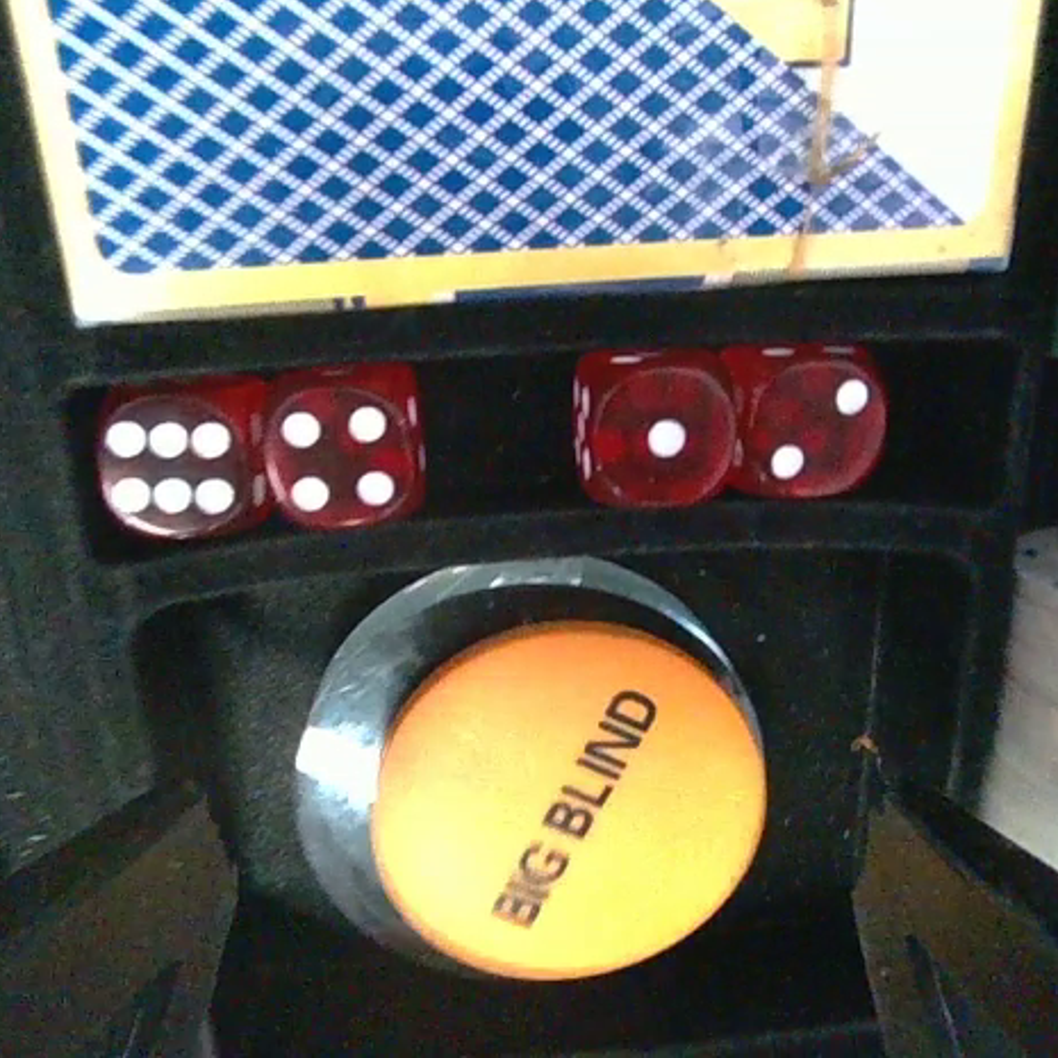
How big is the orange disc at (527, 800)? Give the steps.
Real size: about 4.8 cm
Edge pixels: (376, 800), (765, 800)
Apparent size = 765 - 376 = 389 px
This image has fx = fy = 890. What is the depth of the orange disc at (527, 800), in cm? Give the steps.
Distance from the camera = focal length * real size / apparent size = 890 * 4.8 / 389 = 11.0 cm
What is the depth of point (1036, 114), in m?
0.085
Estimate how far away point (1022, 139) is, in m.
0.085
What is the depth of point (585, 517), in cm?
10.2
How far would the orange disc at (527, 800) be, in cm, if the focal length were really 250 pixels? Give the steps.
Distance from the camera = focal length * real size / apparent size = 250 * 4.8 / 389 = 3.1 cm
